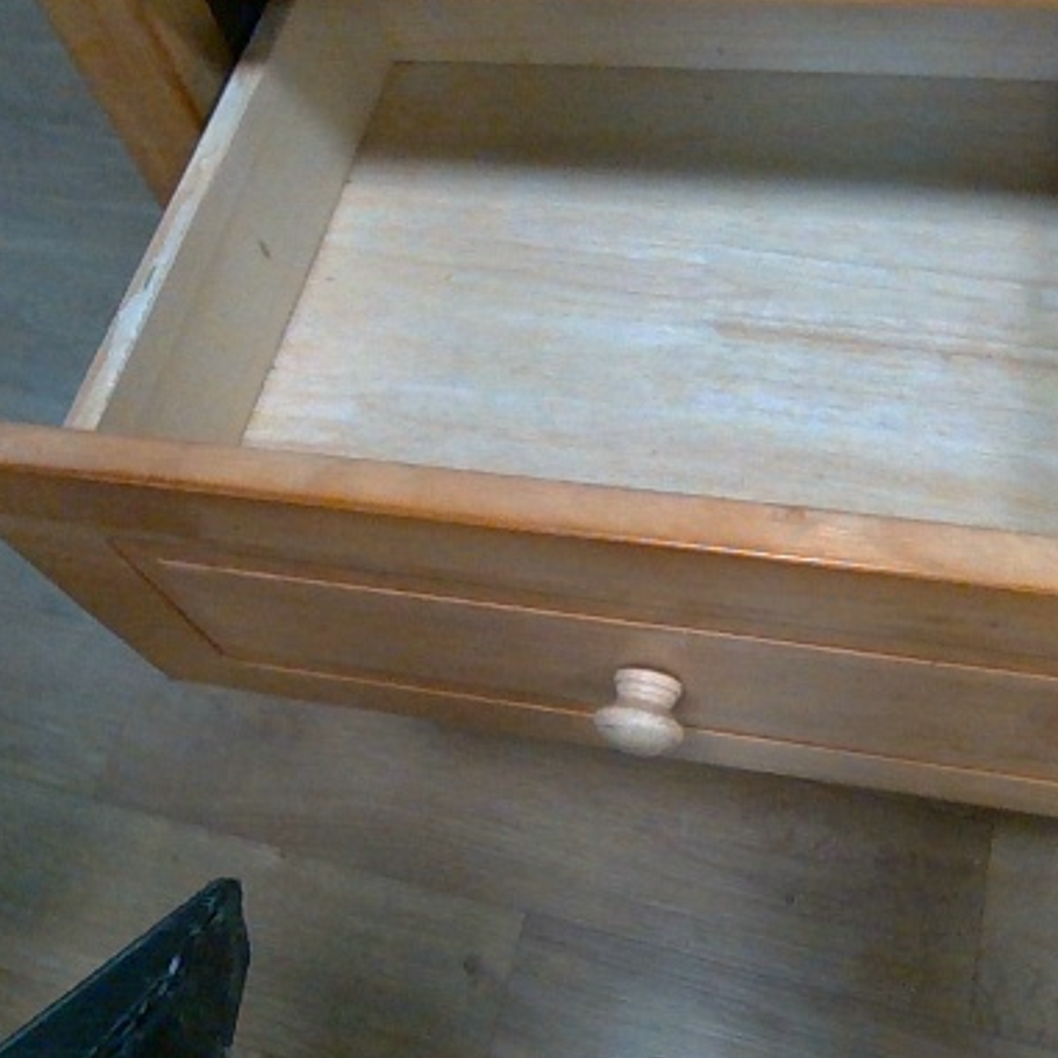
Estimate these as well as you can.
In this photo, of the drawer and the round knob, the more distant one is the drawer.
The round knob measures 0.020 m across.
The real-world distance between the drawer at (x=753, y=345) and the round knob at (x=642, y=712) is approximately 0.159 m.
